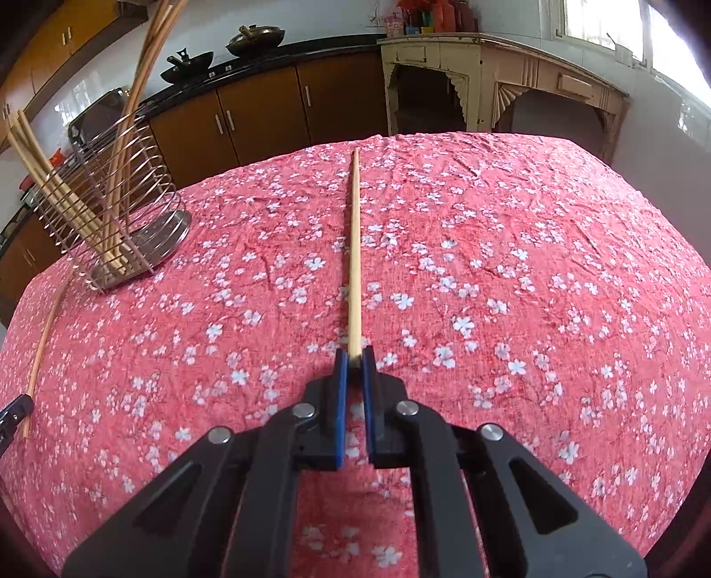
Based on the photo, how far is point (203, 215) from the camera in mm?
233

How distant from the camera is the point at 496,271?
0.509 ft

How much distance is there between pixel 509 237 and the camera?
175mm

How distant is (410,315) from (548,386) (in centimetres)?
8.4

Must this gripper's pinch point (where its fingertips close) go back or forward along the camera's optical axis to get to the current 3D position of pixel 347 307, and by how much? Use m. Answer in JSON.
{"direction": "forward", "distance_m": 0.020}

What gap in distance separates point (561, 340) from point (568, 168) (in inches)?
11.88

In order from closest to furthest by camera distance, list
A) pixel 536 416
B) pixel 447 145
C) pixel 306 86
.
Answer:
pixel 536 416, pixel 447 145, pixel 306 86

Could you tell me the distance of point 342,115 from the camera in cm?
112.3

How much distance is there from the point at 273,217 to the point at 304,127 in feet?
3.830

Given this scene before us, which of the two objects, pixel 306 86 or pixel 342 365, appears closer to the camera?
pixel 342 365

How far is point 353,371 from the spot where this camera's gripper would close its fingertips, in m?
0.007

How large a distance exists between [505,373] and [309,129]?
1.340m

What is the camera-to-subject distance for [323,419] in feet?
0.256

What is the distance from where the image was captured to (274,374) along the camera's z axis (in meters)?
0.127

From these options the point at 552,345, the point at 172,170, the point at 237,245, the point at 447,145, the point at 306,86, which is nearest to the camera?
the point at 552,345

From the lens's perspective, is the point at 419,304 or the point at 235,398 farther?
the point at 419,304

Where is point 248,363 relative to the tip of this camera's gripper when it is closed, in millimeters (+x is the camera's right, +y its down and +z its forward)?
(-57, 2, 3)

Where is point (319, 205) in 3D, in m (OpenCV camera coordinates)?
(-0.029, -0.070, 0.218)

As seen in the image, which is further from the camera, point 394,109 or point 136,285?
point 394,109

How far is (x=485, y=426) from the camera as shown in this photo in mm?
67

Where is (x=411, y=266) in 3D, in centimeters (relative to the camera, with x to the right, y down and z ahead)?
(3.5, -1.4, 16.4)

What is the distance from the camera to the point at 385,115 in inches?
46.00

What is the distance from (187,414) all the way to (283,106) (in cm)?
129.7

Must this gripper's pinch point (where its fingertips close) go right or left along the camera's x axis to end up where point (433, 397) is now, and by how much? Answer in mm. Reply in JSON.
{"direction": "right", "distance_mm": 34}

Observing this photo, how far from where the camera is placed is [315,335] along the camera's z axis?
0.140 metres

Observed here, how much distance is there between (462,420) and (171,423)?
0.146 meters

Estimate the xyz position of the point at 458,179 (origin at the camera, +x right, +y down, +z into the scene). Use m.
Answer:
(0.100, -0.106, 0.233)
